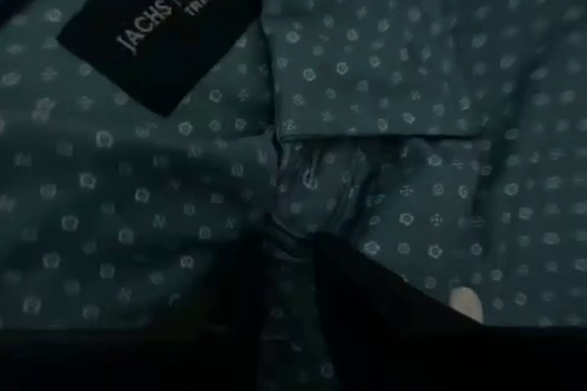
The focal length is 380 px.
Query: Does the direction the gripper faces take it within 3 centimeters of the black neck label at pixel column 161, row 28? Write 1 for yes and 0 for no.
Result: 0
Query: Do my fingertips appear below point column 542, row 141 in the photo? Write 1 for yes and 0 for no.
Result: 1
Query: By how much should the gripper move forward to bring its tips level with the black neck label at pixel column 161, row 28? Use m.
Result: 0.011 meters
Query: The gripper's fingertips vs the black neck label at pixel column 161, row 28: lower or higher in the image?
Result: lower
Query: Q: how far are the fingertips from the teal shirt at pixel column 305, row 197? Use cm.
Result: 1.7 centimeters
